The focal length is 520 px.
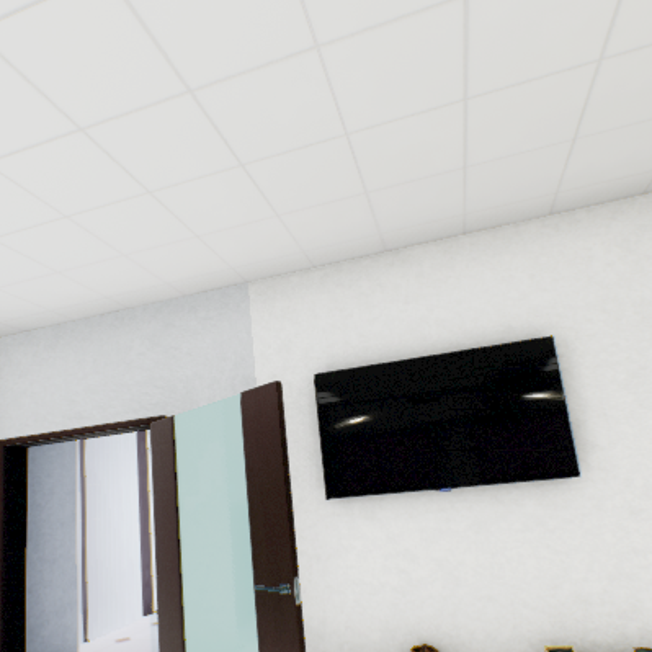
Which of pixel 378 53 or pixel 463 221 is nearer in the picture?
pixel 378 53

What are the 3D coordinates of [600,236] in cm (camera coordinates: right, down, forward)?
(161, -50, 332)

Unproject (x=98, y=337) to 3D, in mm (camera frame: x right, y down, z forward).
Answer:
(-1800, 107, 4025)

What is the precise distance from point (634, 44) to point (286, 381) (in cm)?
242

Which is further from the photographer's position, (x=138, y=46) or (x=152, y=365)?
(x=152, y=365)

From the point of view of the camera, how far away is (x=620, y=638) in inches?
106

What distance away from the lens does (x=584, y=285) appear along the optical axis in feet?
10.7

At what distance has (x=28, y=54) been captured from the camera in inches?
72.1

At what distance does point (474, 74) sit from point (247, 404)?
73.0 inches

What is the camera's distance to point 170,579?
3178 mm

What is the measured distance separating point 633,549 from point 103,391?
3.60m

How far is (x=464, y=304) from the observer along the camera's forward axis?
3400 millimetres

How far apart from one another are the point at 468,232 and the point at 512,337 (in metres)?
0.74

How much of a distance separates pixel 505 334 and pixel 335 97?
70.0 inches

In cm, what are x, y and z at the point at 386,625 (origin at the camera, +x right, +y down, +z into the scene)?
(36, 180, 296)

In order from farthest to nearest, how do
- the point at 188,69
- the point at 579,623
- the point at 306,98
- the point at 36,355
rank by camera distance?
1. the point at 36,355
2. the point at 579,623
3. the point at 306,98
4. the point at 188,69

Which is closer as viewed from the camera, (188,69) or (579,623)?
(188,69)

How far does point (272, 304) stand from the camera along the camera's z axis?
12.2ft

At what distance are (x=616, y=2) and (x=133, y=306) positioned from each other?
3.30 m

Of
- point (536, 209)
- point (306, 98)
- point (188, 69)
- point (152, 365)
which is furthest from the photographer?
point (152, 365)

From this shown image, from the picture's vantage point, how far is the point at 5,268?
10.4 feet

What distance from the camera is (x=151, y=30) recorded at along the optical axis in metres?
1.82

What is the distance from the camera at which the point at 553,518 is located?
2928mm
